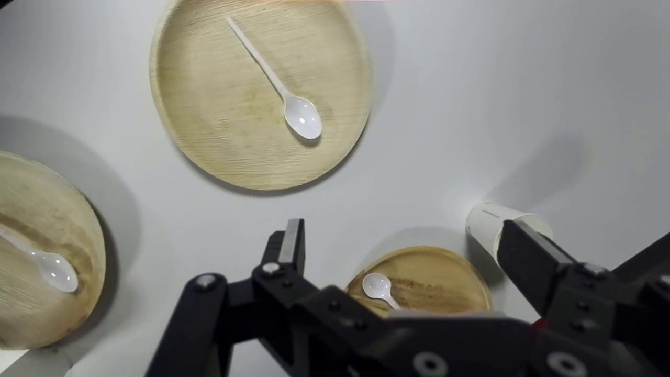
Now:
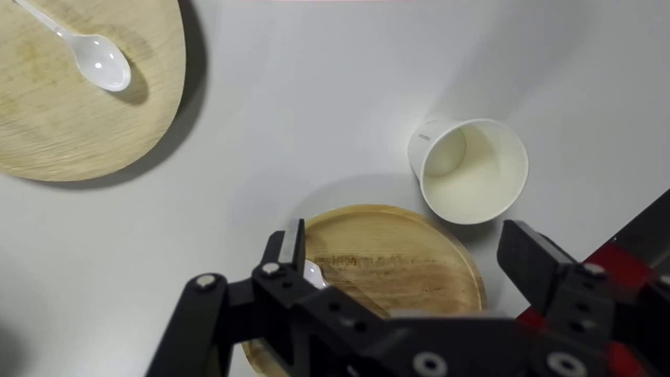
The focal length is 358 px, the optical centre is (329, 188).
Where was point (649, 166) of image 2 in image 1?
[599, 258]
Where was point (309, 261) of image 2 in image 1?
[385, 278]
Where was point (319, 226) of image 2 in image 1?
[397, 257]
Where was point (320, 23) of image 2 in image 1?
[439, 126]
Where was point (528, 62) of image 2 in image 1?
[548, 180]
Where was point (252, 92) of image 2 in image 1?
[384, 157]
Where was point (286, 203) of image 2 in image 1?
[379, 235]
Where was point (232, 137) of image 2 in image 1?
[361, 182]
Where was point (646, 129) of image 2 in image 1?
[601, 235]
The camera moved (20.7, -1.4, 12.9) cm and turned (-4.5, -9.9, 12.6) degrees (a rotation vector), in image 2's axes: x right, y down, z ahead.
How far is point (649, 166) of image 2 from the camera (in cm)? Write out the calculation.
In image 1: (599, 258)
Lens distortion: small
Without the rotation = (599, 258) rotated by (4.5, 9.9, -12.6) degrees = (717, 161)
Shift in x = 717 - 649 = 68 px
Pixels from centre = 717 - 329 = 388 px
Depth = (focal length * move right - pixels from centre * move ahead) / shift = (358 * 20.7 - 388 * 12.9) / 68 = (7410.6 - 5005.2) / 68 = 2405.4 / 68 = 35.4 cm
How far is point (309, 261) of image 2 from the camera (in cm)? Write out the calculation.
In image 1: (385, 278)
Lens distortion: small
Without the rotation = (385, 278) rotated by (4.5, 9.9, -12.6) degrees = (465, 231)
Shift in x = 465 - 309 = 156 px
Pixels from centre = 465 - 329 = 136 px
Depth = (focal length * move right - pixels from centre * move ahead) / shift = (358 * 20.7 - 136 * 12.9) / 156 = (7410.6 - 1754.4) / 156 = 5656.2 / 156 = 36.3 cm
